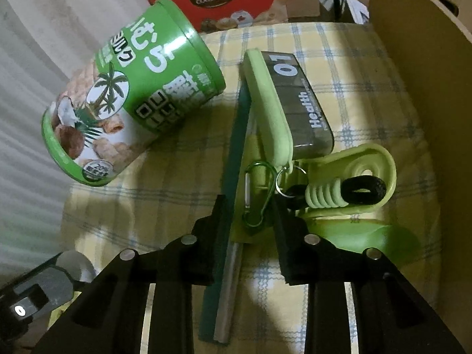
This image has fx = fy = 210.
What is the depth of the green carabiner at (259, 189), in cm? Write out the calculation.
True size ≈ 4.6 cm
Endpoints: (257, 230), (261, 160)
Size in pixels = sqrt((261 - 257)^2 + (230 - 160)^2) = 70 px
Depth = focal length * true size / size in pixels = 210 * 4.6 / 70 = 13.8 cm
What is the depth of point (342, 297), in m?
0.046
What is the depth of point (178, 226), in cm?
13.9
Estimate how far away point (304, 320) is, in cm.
9.2
